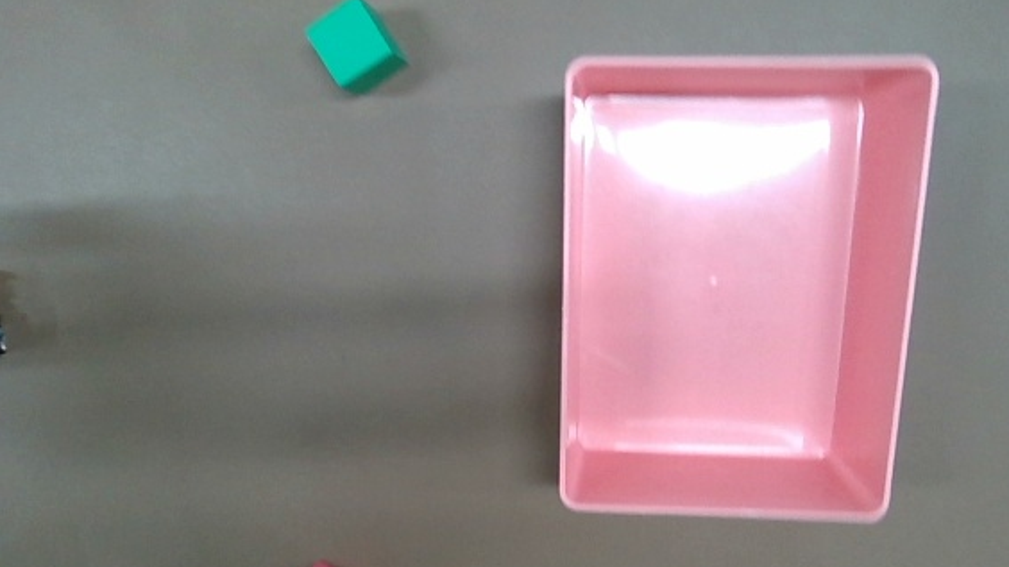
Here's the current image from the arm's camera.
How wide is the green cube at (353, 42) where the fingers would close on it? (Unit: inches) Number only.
2.1
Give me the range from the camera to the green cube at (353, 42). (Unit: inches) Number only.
20.1
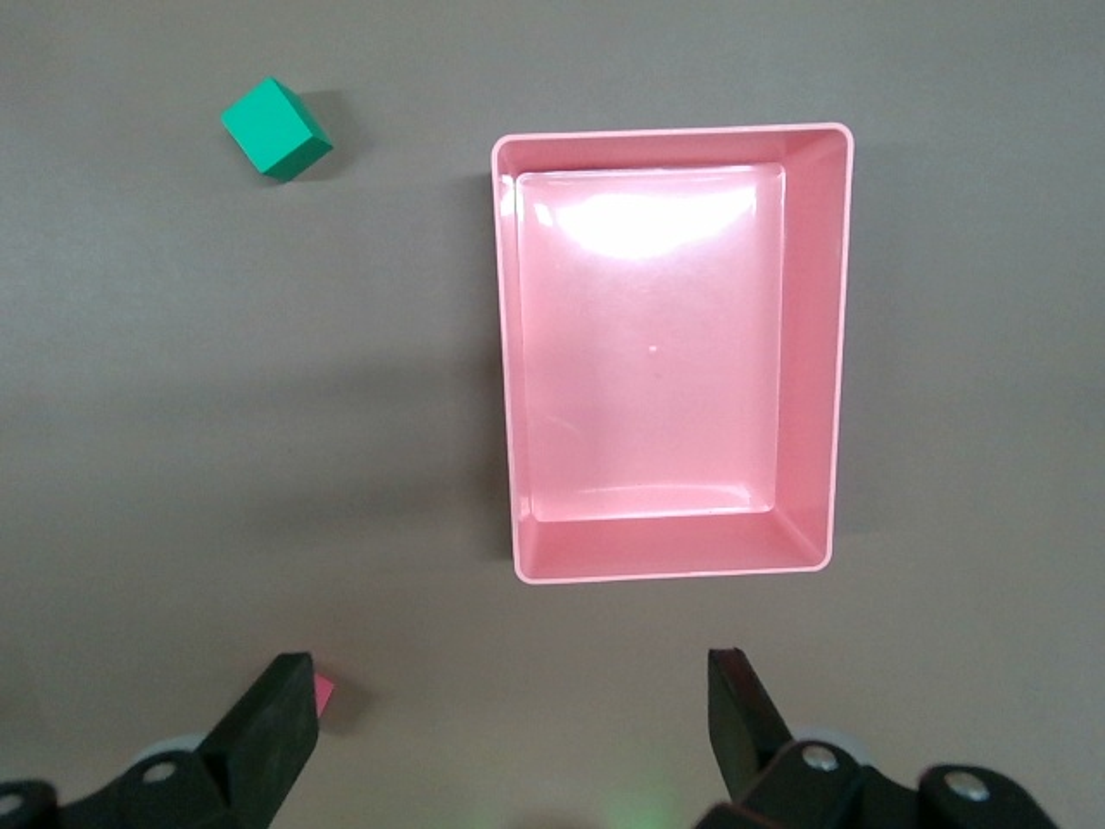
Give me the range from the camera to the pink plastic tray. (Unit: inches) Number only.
21.7
